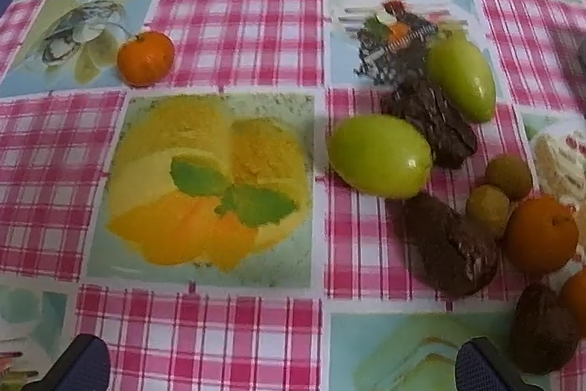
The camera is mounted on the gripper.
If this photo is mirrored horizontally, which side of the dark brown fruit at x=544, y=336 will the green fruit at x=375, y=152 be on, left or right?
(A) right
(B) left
A
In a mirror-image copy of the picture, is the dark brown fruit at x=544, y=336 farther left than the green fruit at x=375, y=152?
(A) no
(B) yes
B
